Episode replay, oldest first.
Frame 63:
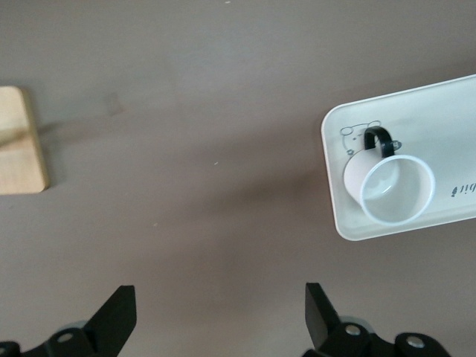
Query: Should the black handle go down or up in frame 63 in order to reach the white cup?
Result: down
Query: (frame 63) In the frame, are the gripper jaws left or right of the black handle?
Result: left
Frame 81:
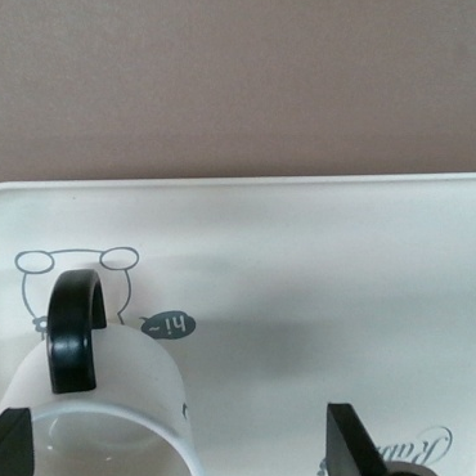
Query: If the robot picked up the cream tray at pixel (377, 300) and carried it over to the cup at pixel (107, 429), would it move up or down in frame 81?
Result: down
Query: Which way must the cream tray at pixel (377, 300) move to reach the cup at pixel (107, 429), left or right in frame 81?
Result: left
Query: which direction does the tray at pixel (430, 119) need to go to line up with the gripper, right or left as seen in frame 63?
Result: left
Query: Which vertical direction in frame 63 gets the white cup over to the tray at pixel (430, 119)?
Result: up
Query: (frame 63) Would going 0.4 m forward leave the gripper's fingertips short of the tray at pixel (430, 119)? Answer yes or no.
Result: No
